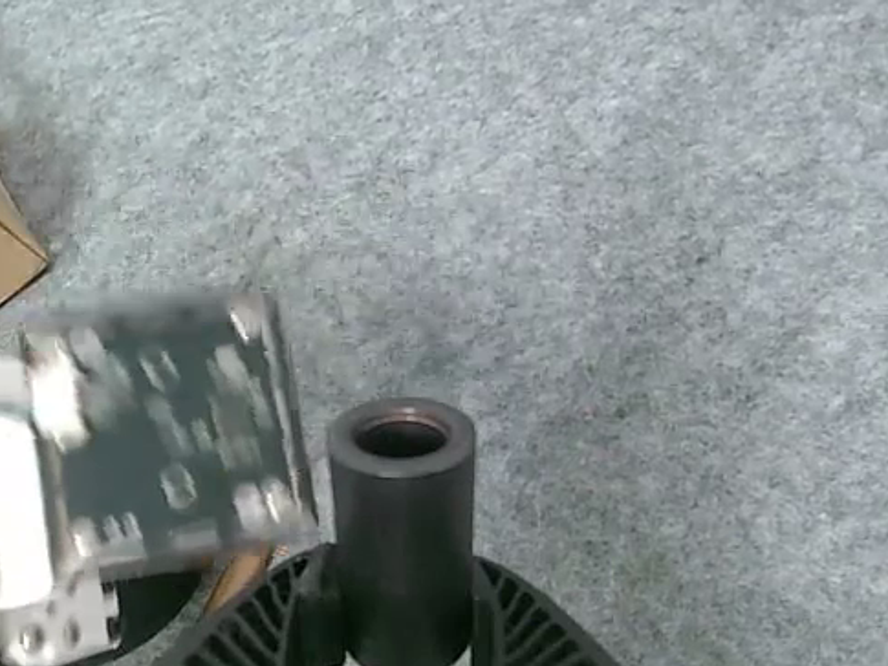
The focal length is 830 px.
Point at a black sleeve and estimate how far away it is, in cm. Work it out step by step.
Pixel: (401, 522)
Edges: (334, 538), (473, 538)
Size in pixels = 473 − 334 = 139 px
Physical size ≈ 2.0 cm
Depth = focal length × physical size ÷ size in pixels = 830 × 2.0 ÷ 139 = 11.9 cm
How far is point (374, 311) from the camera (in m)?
0.268
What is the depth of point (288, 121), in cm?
30.8
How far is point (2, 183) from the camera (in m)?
0.317
